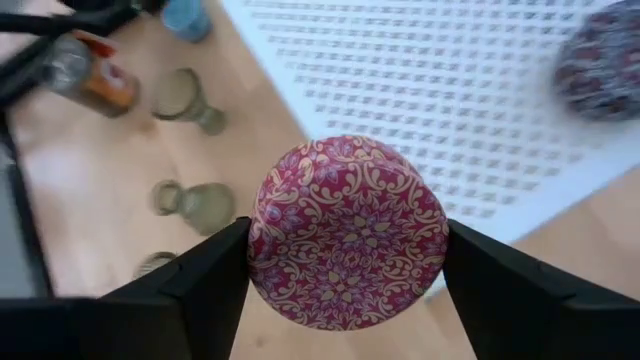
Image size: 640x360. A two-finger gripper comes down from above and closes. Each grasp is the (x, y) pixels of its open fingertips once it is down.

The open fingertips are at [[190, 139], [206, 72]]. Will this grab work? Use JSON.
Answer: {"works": true}

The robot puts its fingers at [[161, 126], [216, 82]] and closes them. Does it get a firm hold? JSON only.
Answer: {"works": true}

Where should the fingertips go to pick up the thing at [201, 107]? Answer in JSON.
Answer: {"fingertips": [[167, 134], [211, 76]]}

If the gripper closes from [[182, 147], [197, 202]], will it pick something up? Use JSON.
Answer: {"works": false, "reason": "finger_hits_object"}

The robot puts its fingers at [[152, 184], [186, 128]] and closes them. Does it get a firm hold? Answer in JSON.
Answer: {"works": false, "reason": "misses"}

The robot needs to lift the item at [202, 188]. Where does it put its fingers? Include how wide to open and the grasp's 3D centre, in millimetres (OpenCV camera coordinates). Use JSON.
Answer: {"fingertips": [[174, 235], [197, 171]], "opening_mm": 75, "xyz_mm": [-148, 26, 360]}

